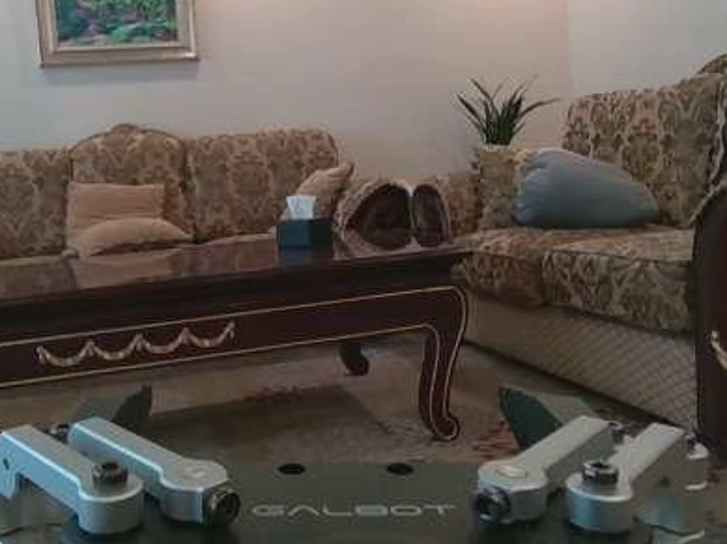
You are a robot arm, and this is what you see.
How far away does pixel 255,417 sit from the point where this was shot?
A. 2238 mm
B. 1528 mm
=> A
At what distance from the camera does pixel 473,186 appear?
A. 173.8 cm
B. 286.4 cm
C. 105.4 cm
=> B
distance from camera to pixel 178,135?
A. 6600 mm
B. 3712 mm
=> B
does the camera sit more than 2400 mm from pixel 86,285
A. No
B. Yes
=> A
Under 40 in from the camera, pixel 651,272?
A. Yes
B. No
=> B
